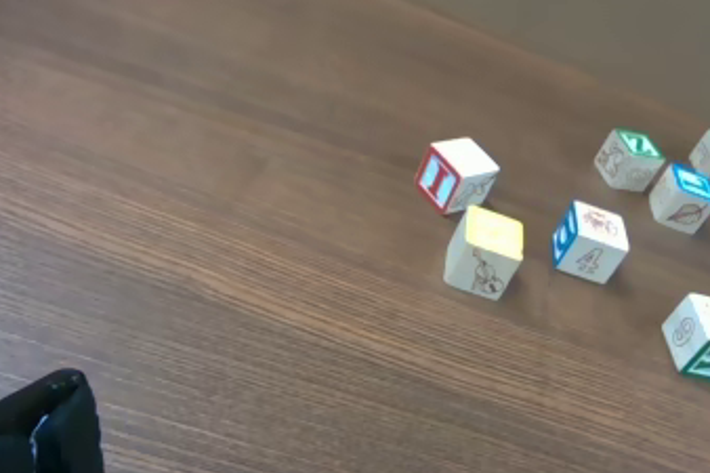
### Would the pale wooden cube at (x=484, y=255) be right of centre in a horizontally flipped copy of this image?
No

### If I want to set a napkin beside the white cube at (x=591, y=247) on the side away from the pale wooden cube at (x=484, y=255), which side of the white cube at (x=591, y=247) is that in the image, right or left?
Right

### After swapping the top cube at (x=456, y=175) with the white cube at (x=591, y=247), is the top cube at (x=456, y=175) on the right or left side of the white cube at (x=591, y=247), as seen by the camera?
Right

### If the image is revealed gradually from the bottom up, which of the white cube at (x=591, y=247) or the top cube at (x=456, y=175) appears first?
The white cube

